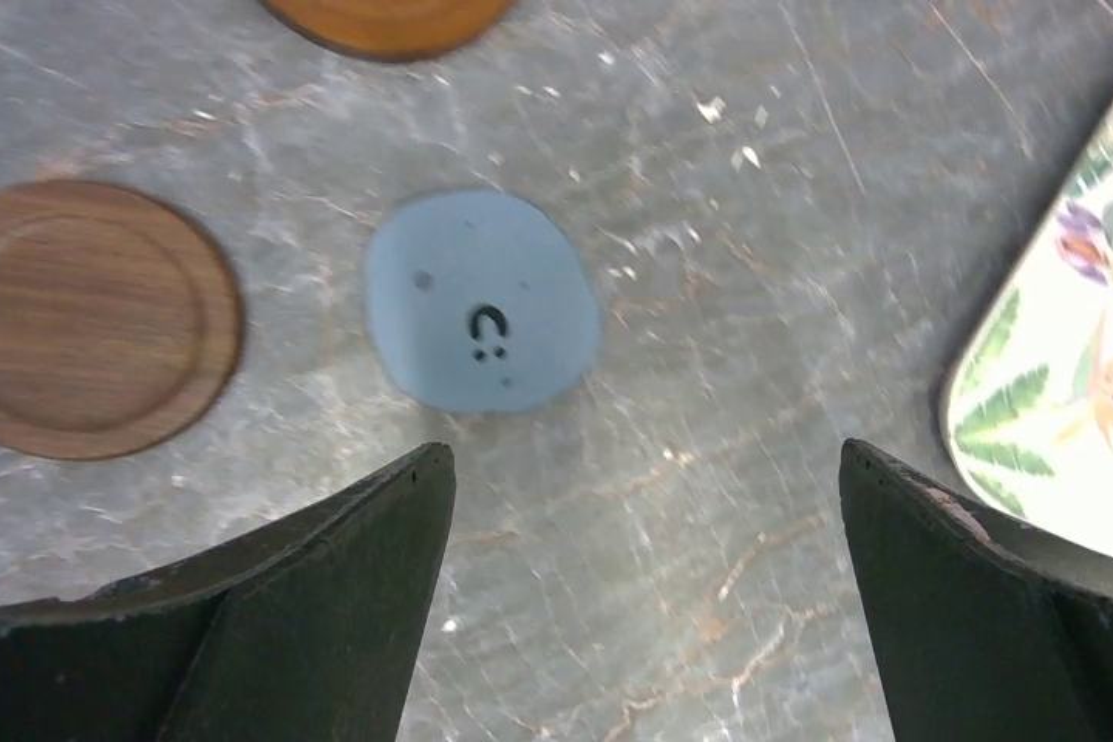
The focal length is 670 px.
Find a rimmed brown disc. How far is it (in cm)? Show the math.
Location: (110, 282)
Endpoints: (114, 186), (114, 455)
Apparent span = 455 - 186 = 269 px
Actual span ≈ 8.7 cm
Depth = focal length × actual span / apparent span = 670 × 8.7 / 269 = 21.7 cm
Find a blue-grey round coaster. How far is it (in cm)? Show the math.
Location: (484, 309)
Endpoints: (366, 304), (593, 298)
Apparent span = √((593 - 366)² + (304 - 298)²) = 227 px
Actual span ≈ 8.3 cm
Depth = focal length × actual span / apparent span = 670 × 8.3 / 227 = 24.5 cm
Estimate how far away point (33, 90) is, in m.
0.212
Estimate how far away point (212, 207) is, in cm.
22.6
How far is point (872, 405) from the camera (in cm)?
29.7
